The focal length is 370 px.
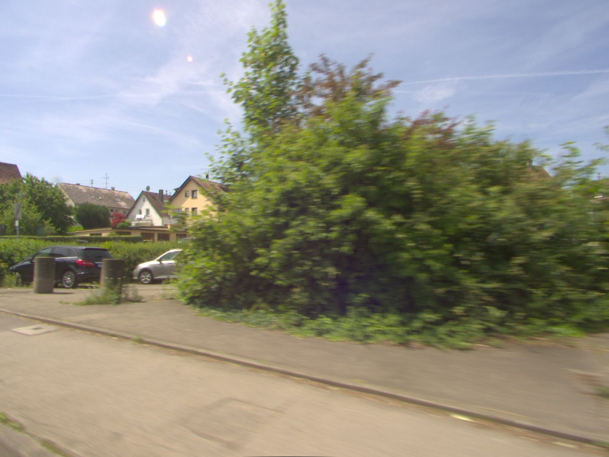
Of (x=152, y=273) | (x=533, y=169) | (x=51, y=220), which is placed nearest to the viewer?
(x=533, y=169)

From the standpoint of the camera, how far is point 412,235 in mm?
5520

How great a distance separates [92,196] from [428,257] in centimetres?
8111

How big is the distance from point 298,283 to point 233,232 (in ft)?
5.07

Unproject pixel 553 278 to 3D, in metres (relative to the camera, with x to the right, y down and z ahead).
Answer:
(3.54, 0.68, 5.46)

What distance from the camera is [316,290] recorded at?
5.88 m

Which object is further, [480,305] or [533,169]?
[533,169]

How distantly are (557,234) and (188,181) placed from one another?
56.3 m

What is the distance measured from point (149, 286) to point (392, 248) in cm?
1168

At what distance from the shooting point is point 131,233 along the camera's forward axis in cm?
4754

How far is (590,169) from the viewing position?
7378 millimetres

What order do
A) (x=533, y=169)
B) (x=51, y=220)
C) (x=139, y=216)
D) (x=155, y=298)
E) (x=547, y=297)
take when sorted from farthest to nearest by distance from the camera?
(x=139, y=216)
(x=51, y=220)
(x=155, y=298)
(x=533, y=169)
(x=547, y=297)

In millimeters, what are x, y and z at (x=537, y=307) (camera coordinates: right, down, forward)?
(3256, 1068, 5375)

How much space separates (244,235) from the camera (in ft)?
21.2

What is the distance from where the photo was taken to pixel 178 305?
8389 millimetres

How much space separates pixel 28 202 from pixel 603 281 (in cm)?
4120

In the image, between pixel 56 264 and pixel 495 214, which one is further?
pixel 56 264

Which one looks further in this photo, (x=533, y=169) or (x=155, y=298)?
(x=155, y=298)

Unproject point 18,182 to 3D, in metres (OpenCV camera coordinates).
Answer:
(-29.30, -4.58, 37.13)

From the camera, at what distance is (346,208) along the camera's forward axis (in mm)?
4942

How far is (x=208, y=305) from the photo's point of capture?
779cm

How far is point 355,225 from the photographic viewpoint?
5.12 meters

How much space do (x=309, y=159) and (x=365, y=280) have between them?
2.36m
